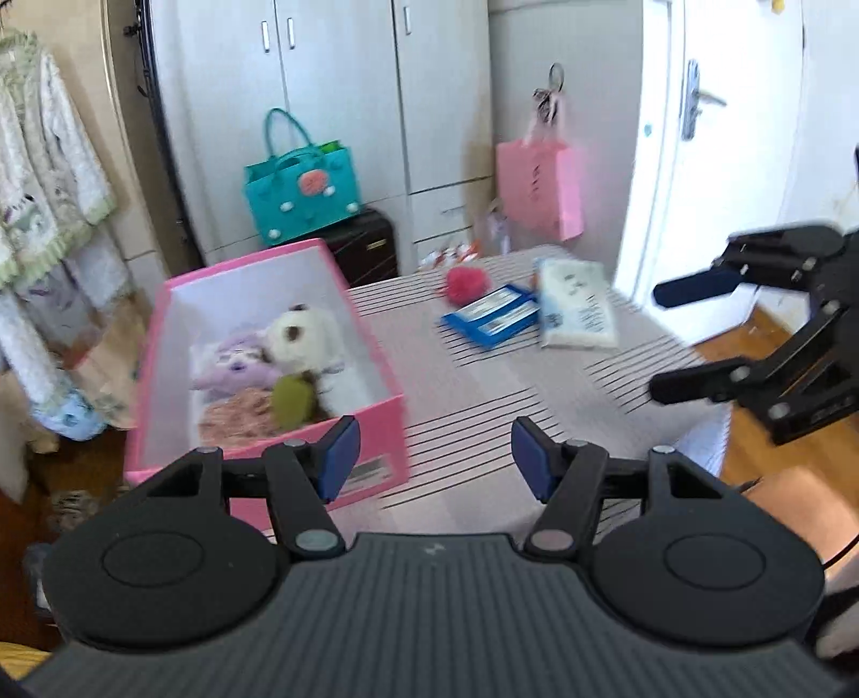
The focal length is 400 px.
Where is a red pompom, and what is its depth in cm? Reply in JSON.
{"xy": [466, 283], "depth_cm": 52.5}
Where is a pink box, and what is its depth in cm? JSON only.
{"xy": [376, 430], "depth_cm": 26.8}
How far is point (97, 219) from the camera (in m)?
0.797
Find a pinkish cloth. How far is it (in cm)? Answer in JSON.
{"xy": [237, 416], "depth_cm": 34.7}
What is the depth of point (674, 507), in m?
0.063
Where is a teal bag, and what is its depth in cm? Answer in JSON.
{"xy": [301, 183], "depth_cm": 94.1}
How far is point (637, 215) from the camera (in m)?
0.914
